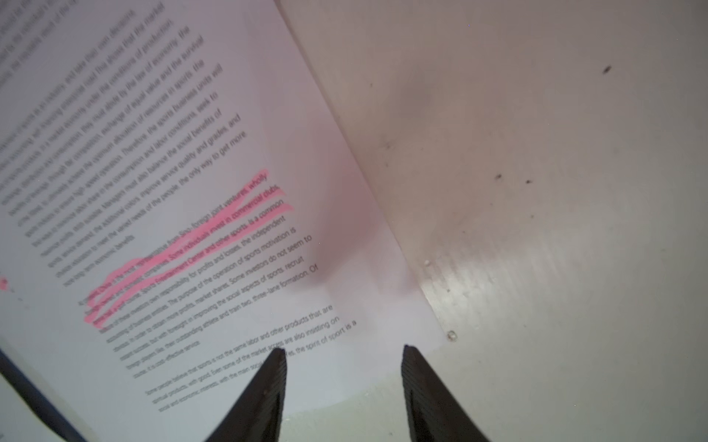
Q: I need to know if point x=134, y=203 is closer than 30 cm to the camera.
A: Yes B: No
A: A
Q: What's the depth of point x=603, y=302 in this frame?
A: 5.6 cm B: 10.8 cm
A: B
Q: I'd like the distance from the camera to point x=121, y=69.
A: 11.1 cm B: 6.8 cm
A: A
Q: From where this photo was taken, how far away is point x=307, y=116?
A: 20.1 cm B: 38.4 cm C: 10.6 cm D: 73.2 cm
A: C
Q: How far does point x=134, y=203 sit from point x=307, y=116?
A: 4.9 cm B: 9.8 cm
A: B
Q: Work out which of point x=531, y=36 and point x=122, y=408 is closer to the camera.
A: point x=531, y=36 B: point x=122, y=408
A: A
